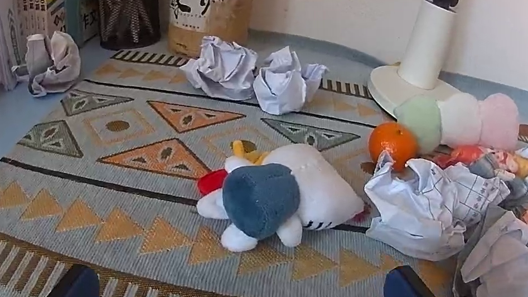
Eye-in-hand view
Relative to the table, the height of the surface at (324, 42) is 1.8 cm.
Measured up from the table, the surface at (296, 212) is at 2.4 cm.
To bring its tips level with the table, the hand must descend 4.0 cm.
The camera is 15.0 cm above the table.
